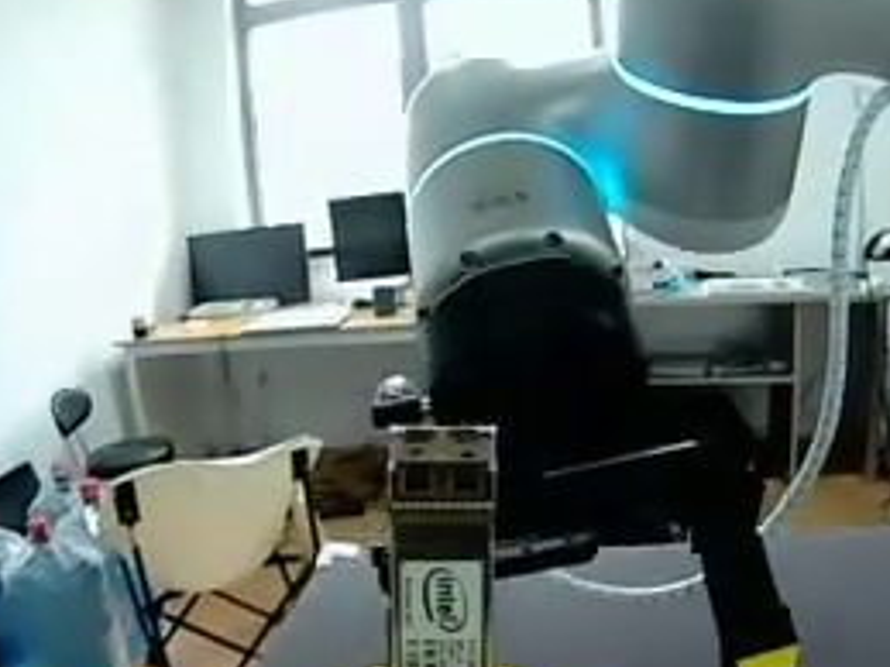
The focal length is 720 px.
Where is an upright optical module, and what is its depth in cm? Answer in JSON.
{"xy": [445, 558], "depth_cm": 10.9}
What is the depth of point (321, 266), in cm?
334.1
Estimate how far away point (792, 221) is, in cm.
266.6
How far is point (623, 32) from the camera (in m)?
0.283
